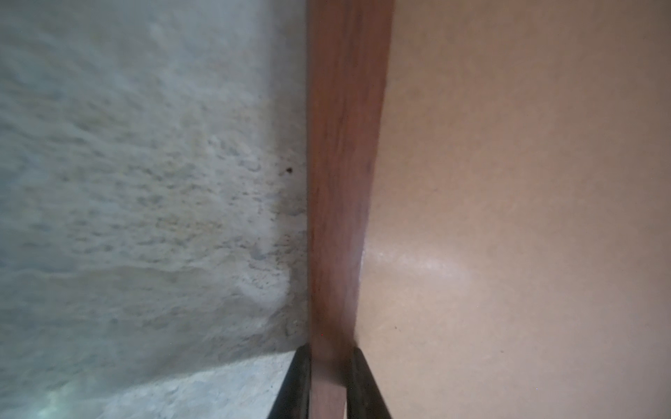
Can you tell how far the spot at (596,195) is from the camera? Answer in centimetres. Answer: 8.6 centimetres
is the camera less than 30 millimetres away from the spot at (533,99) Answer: no
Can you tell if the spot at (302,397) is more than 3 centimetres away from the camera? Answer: yes
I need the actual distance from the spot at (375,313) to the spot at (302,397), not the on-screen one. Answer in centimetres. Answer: 3.8 centimetres
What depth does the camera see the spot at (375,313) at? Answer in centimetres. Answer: 9.1 centimetres
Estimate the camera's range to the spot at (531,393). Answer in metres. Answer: 0.145 metres
